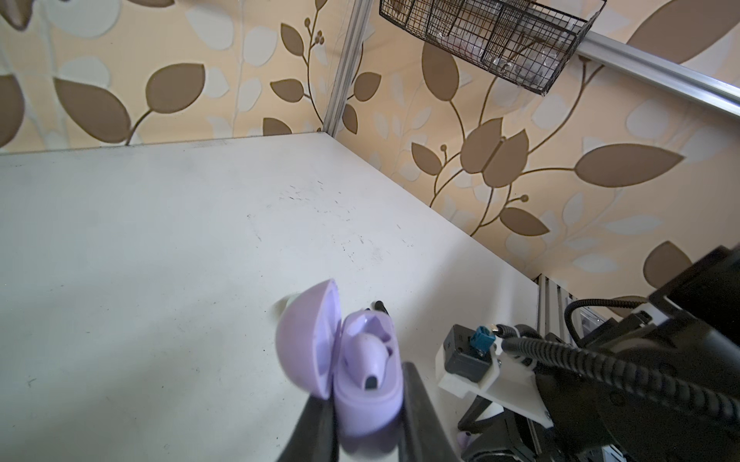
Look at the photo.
From where the picture was taken, the spot at pixel (528, 269) is about 26.0 inches away.
The camera's distance to the spot at pixel (236, 223) comes out to 15.4 inches.
Seen from the camera, the spot at pixel (297, 417) lies at a depth of 9.5 inches.
Straight-line distance, the spot at pixel (195, 257) to the spot at pixel (208, 366): 5.3 inches.
Of the spot at pixel (195, 257) and the spot at pixel (584, 441), the one farther from the camera is the spot at pixel (195, 257).
The spot at pixel (584, 441) lies at a distance from the spot at pixel (528, 269) of about 20.8 inches.
The distance from the camera to the spot at pixel (414, 444) is 2.5 inches.
